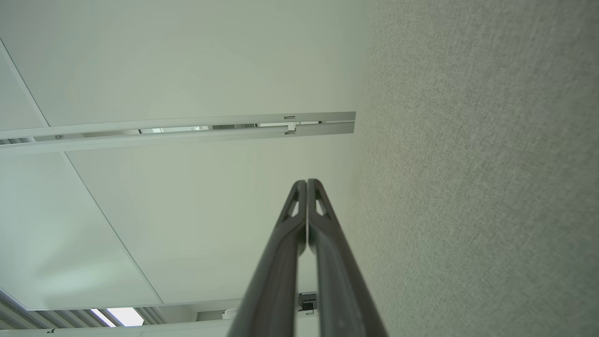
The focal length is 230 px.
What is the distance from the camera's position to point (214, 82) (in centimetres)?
68.6

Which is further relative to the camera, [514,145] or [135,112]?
[135,112]

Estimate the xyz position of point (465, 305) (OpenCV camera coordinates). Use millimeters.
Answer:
(132, 110, 176)

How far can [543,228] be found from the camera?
118mm

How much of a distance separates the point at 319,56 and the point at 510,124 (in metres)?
0.60

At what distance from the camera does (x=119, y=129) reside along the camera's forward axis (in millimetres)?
732

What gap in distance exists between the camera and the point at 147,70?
0.66 metres

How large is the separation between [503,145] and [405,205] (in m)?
0.13

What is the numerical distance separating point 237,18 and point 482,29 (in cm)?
61.4

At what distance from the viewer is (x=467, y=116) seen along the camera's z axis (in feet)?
0.55

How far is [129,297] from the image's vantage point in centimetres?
116.7

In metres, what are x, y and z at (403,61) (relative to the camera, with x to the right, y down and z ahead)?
(0.118, -0.118, 0.256)

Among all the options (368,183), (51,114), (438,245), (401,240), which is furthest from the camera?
(51,114)

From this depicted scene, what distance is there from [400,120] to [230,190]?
739 millimetres

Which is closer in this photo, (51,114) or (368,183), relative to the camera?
(368,183)

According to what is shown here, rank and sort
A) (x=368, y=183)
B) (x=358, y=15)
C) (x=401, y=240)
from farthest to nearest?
(x=358, y=15)
(x=368, y=183)
(x=401, y=240)

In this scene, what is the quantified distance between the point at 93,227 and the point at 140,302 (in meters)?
0.54

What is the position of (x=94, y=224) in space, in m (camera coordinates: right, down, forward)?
(-0.820, 0.233, 0.905)

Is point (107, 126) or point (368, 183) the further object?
point (107, 126)

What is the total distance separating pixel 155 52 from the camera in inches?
25.10

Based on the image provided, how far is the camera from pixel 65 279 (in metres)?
1.06

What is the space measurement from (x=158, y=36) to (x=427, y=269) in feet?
2.58

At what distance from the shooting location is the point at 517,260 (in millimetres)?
134
